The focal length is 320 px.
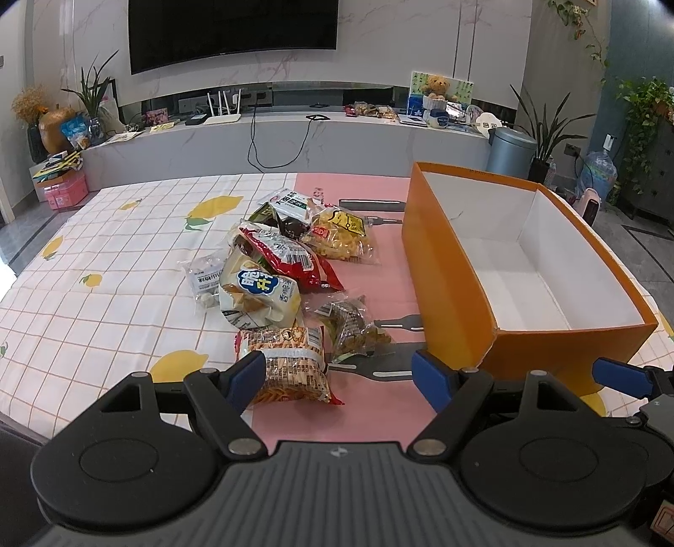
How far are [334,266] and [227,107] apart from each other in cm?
159.0

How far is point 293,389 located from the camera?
24.0cm

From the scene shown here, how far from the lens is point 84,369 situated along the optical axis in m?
0.252

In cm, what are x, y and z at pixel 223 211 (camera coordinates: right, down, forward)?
(-19.5, -11.9, 49.9)

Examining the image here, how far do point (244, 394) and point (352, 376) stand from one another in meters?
0.182

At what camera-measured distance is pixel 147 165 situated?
148.8 centimetres

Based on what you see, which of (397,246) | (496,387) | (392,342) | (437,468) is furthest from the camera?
(397,246)

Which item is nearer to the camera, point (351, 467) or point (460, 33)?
point (351, 467)

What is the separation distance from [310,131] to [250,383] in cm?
156.6

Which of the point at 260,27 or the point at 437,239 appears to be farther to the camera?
the point at 260,27

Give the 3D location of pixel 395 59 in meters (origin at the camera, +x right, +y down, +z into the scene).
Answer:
(0.319, -1.245, 1.415)

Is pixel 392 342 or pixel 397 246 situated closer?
pixel 392 342

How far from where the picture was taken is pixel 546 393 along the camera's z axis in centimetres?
7.4

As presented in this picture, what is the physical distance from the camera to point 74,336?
0.923 ft

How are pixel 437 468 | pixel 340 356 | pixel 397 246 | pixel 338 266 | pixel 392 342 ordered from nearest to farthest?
pixel 437 468 → pixel 340 356 → pixel 392 342 → pixel 338 266 → pixel 397 246

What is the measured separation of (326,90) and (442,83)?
0.670 meters

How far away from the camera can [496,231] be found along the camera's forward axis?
0.453 metres

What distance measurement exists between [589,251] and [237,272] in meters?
0.404

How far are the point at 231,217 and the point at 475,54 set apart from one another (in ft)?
5.926

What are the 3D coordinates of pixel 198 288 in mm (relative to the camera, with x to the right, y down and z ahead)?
(-158, 8, 331)

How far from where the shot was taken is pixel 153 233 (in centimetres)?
45.0

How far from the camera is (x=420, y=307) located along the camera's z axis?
0.339 metres

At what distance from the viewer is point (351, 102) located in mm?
1624
